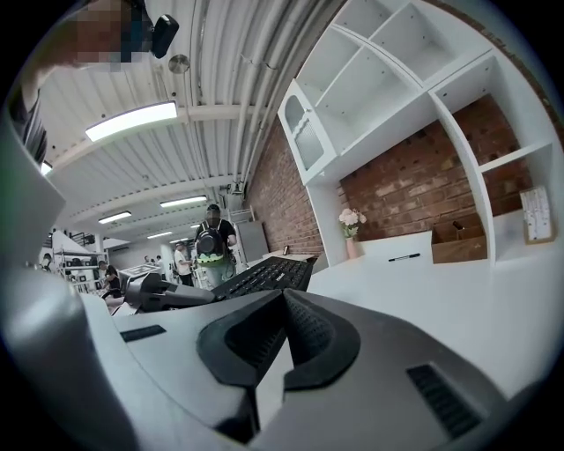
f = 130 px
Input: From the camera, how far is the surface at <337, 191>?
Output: Close to 35.0 in.
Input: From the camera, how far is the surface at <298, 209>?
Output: Close to 61.3 in.
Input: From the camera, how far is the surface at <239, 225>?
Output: Close to 105.7 in.
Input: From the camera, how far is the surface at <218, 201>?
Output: Close to 161.0 in.
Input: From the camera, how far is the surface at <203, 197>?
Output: Close to 121.0 in.
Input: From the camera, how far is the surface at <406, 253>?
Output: Close to 20.3 in.
